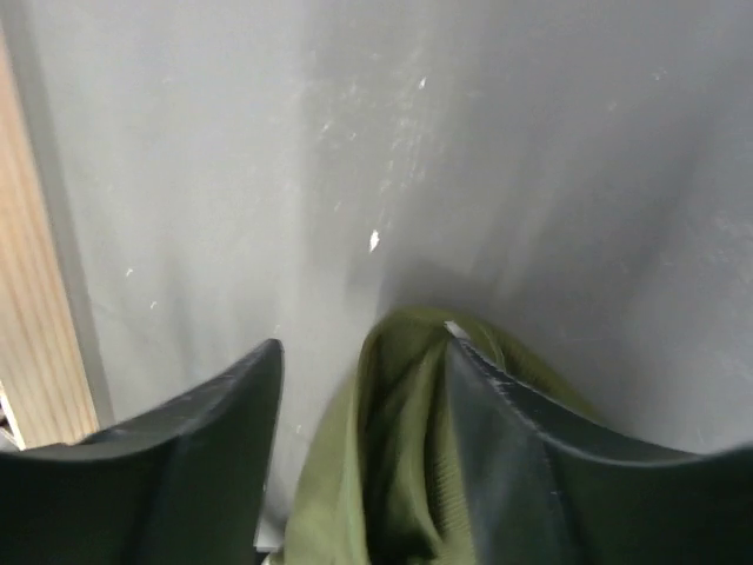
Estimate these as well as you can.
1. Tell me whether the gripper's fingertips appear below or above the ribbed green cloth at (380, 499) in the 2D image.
above
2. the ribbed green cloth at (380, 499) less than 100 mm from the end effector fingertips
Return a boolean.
true
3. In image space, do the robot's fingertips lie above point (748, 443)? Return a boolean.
true
